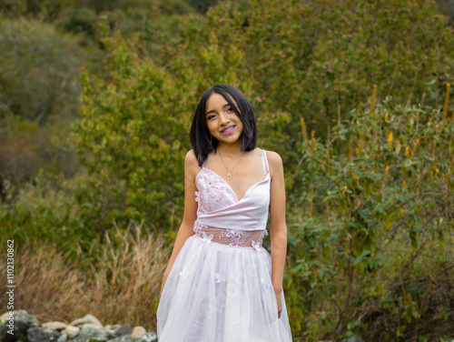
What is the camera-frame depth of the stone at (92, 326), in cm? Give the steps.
Edges: (81, 326), (104, 327)
Actual span parallel to the image plane ≈ 18.8 cm
Span in the image = √((104 - 81)² + (327 - 326)²) = 23 px
Focal length ≈ 510 px
Depth = focal length × actual span / span in the image = 510 × 18.8 / 23 = 416.9 cm
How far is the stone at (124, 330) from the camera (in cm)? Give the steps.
Edges: (115, 331), (132, 328)
Actual span parallel to the image plane ≈ 14.0 cm
Span in the image = √((132 - 115)² + (331 - 328)²) = 17 px
Depth = focal length × actual span / span in the image = 510 × 14.0 / 17 = 420.0 cm
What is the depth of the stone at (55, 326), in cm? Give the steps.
Edges: (42, 324), (66, 326)
Actual span parallel to the image plane ≈ 20.4 cm
Span in the image = √((66 - 42)² + (326 - 324)²) = 24 px
Depth = focal length × actual span / span in the image = 510 × 20.4 / 24 = 433.5 cm
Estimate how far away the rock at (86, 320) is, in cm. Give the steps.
Edges: (69, 324), (102, 324)
Actual span parallel to the image plane ≈ 27.8 cm
Span in the image = 102 - 69 = 33 px
Depth = focal length × actual span / span in the image = 510 × 27.8 / 33 = 429.6 cm
